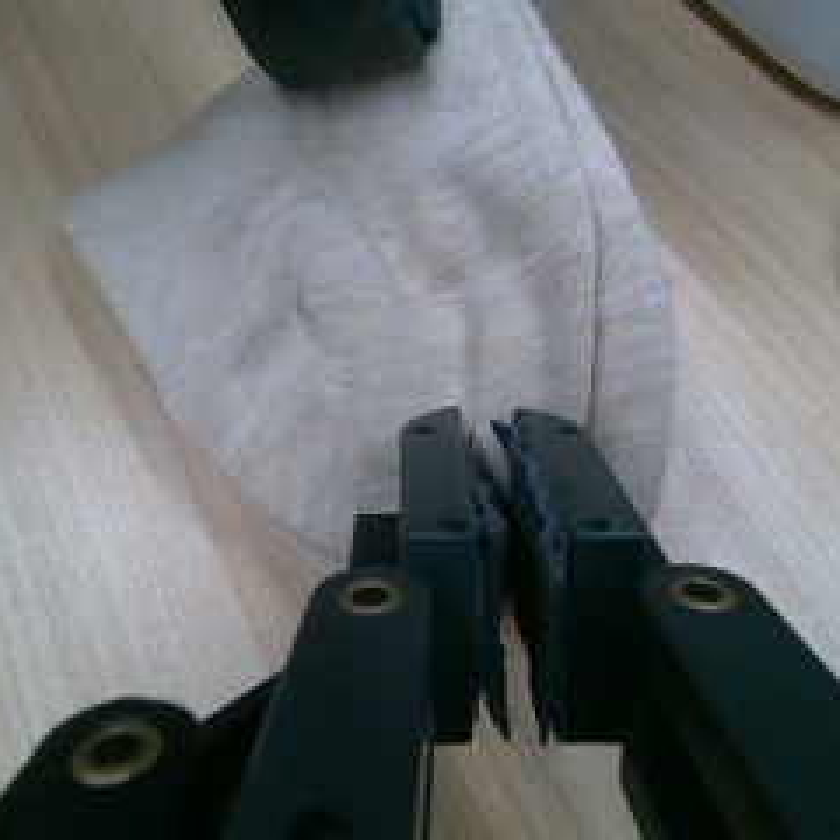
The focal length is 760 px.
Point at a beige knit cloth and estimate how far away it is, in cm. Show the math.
Position in the image: (376, 257)
Opposite edges: (192, 437), (632, 192)
Size in pixels = sqrt((632 - 192)^2 + (437 - 192)^2) = 504 px
Real size ≈ 6.6 cm
Depth = focal length * real size / size in pixels = 760 * 6.6 / 504 = 10.0 cm
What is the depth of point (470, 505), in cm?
6.9
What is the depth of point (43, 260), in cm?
14.3
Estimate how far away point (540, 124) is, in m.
0.101
